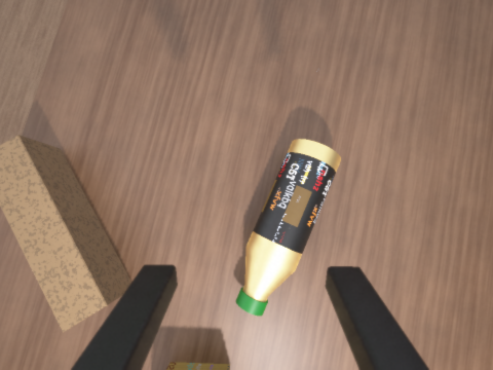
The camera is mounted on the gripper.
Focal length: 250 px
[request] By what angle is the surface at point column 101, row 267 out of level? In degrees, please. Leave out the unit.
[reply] 90
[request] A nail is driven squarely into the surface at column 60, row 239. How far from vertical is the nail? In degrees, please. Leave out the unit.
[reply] 0
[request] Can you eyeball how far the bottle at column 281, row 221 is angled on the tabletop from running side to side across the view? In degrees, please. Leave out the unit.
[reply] 66
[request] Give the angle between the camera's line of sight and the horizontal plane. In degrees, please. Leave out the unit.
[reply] 84
